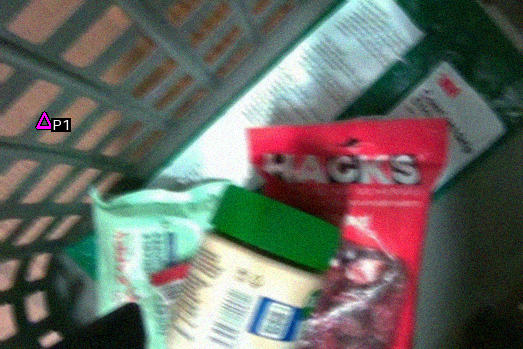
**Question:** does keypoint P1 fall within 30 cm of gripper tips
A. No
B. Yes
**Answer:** B

